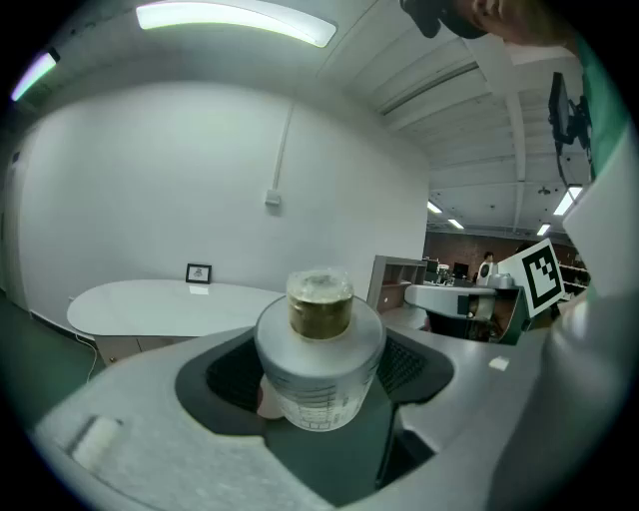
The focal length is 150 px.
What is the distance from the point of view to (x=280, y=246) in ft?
3.32

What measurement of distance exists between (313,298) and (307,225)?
103.4cm

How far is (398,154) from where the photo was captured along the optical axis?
1.45 metres

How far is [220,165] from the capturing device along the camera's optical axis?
2.491 feet

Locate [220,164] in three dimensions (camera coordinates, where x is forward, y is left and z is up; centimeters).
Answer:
(75.9, 62.0, 56.0)

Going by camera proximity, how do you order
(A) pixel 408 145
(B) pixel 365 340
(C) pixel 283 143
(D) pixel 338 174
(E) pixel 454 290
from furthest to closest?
(A) pixel 408 145 > (D) pixel 338 174 > (C) pixel 283 143 > (E) pixel 454 290 > (B) pixel 365 340

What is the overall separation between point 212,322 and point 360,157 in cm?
158.5

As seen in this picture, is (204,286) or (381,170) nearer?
(204,286)

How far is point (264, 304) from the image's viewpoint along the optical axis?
2.444 feet

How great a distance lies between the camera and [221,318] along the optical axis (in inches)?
20.93

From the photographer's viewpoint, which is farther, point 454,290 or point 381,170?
point 381,170

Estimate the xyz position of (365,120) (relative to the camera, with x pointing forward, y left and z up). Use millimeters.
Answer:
(1191, -469, 1353)

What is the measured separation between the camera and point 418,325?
4.209 feet

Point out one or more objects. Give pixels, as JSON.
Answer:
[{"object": "small clear bottle", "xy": [319, 349]}]

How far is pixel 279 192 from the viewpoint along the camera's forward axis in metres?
0.92

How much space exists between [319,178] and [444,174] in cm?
252.5

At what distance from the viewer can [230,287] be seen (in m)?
0.84

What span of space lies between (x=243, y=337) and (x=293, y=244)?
983 mm
